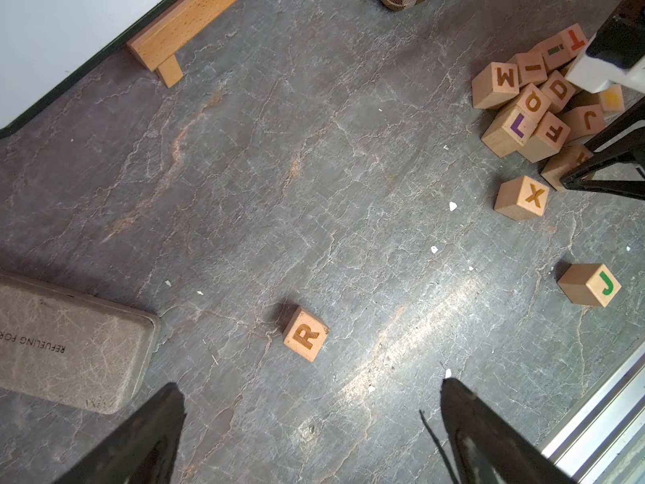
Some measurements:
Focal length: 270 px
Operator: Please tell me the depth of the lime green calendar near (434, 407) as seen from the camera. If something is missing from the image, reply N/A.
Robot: N/A
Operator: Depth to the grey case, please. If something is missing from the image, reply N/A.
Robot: Roughly 8 inches.
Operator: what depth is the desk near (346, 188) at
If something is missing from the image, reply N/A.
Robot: Roughly 11 inches.
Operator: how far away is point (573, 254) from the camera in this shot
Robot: Roughly 12 inches.
